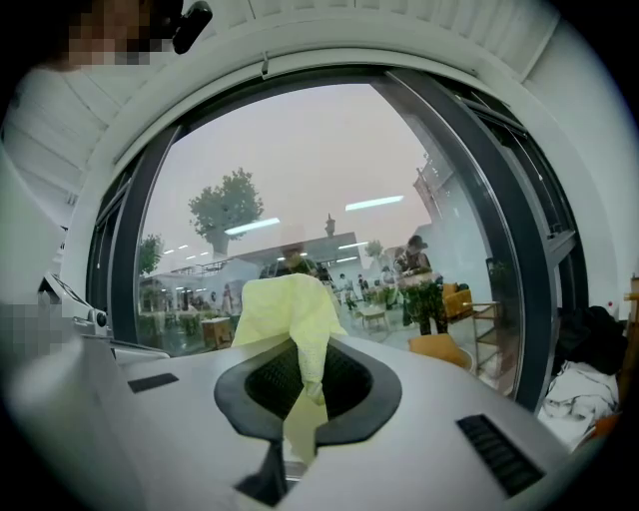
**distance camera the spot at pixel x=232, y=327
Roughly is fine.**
3.5 m

